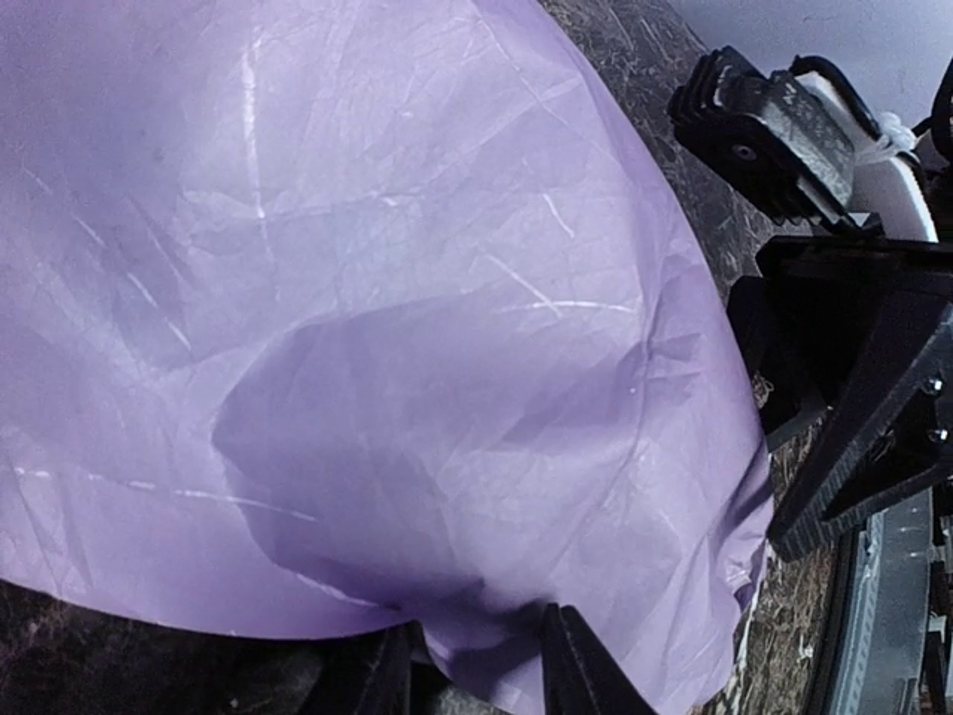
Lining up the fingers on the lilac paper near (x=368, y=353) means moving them 18 mm to the left and 53 mm up.
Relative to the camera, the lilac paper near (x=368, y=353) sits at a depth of 85 mm.
